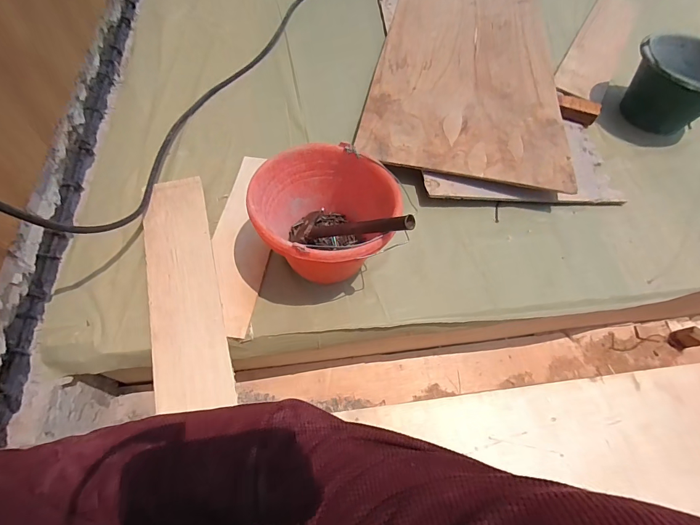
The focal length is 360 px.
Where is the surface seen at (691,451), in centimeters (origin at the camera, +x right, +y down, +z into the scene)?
(55.4, 30.7, 57.8)

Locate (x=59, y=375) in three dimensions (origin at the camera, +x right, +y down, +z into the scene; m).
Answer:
(-0.499, 0.194, 0.613)

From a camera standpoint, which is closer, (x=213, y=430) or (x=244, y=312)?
(x=213, y=430)

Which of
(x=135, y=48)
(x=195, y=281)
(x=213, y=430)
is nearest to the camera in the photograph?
(x=213, y=430)

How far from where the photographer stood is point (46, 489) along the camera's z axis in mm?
241

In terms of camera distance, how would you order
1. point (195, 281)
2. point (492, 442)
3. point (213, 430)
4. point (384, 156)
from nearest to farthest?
point (213, 430)
point (492, 442)
point (195, 281)
point (384, 156)

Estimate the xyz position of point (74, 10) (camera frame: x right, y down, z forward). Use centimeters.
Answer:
(-57.0, -52.1, 73.9)

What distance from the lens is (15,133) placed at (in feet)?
1.760

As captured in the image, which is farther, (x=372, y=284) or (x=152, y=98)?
(x=152, y=98)

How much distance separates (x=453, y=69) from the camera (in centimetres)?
101.6

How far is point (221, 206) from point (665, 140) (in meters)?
1.181

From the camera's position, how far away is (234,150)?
0.871 metres

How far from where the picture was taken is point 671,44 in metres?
0.929

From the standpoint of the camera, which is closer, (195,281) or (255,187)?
(255,187)

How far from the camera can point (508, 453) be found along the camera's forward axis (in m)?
0.568

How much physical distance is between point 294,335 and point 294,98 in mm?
661

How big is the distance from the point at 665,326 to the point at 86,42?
156.5cm

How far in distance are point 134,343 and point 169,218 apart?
9.75 inches

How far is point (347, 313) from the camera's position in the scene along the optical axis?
667 millimetres

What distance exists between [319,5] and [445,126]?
0.702 m

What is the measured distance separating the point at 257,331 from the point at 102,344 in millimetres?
262

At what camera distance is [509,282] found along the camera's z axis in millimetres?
733

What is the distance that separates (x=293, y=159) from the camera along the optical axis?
25.16 inches
